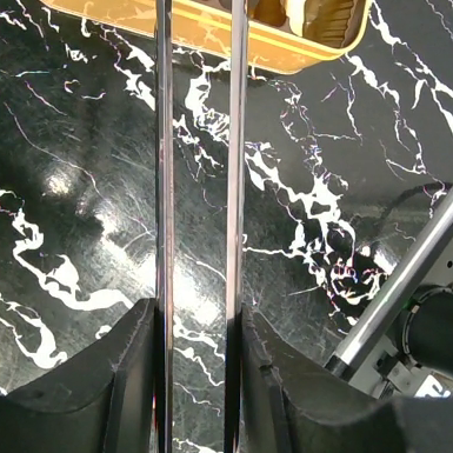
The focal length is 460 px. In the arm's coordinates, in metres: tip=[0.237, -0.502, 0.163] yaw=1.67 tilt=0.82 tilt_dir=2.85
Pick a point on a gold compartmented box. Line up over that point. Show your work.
Gold compartmented box: at (310, 11)
Going straight down, the gripper lands at: (110, 257)
Gap right in the picture ≈ 0.119 m
Gap up in the picture ≈ 0.155 m
Picture right, in the arm's axes = (cos(yaw), sin(yaw)) = (cos(1.67), sin(1.67)) = (-0.099, 0.995)
Picture up, in the arm's axes = (-sin(yaw), cos(yaw)) = (-0.995, -0.099)
Move = gap right · picture right + gap up · picture up = 0.119 · (-0.099, 0.995) + 0.155 · (-0.995, -0.099) = (-0.166, 0.103) m
Target = tip + move = (0.237, -0.502) + (-0.166, 0.103) = (0.071, -0.399) m
Distance to move = √((-0.166)² + 0.103²) = 0.195 m
Lined up already (within 0.02 m)? 0.195 ≥ 0.02, so no
